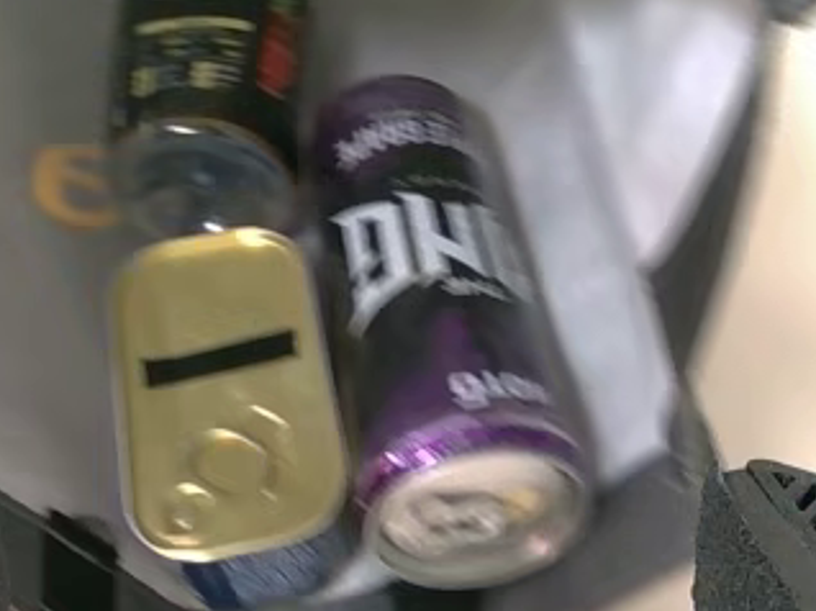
In a 1x2 grid whose cells are indexed by decreasing x, which cell contains the gold-lidded tin at (229, 417), column 0 or column 1?
Answer:
Column 1
Sharing only one half of the picture, right or left, which half would mostly show the gold-lidded tin at (229, 417)?
Answer:
Left
